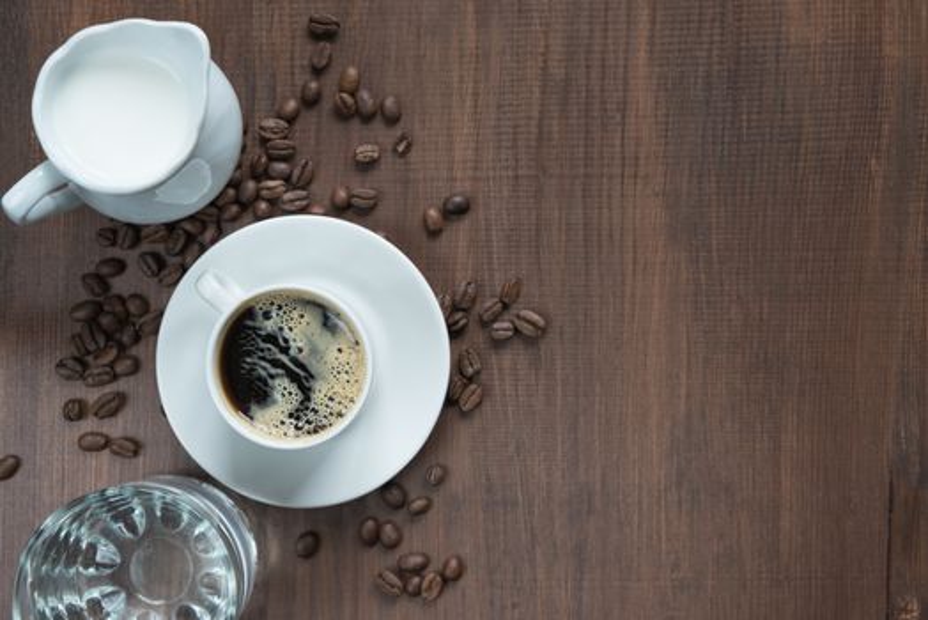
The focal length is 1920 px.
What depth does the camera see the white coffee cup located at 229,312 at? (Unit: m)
The distance between the lens and the white coffee cup located at 229,312 is 0.759m.

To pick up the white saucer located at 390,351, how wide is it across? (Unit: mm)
Side to side, the width of the white saucer located at 390,351 is about 120mm.

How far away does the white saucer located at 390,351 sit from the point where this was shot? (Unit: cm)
The depth of the white saucer located at 390,351 is 79.3cm.

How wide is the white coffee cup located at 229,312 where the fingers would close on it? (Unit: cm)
Side to side, the width of the white coffee cup located at 229,312 is about 6.4cm.

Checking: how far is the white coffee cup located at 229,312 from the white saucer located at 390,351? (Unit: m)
The real-world distance between the white coffee cup located at 229,312 and the white saucer located at 390,351 is approximately 0.073m.

